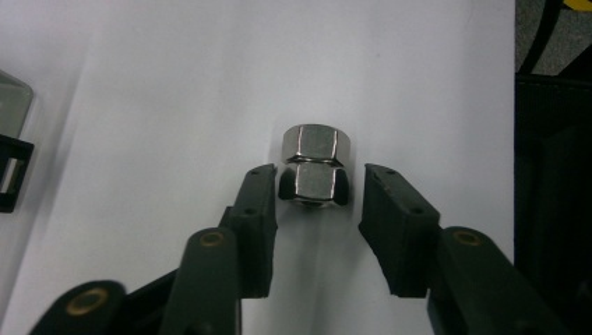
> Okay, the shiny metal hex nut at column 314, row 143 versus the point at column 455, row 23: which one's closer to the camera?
The shiny metal hex nut at column 314, row 143 is the nearer one.
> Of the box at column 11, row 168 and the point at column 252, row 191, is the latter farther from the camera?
nope
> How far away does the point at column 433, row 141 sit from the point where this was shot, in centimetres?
Its depth is about 11.8 cm.
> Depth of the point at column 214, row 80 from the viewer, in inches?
That's 4.9 in.
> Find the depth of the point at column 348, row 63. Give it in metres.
About 0.126 m from the camera.
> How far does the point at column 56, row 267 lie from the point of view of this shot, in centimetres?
Estimated at 11.2 cm.
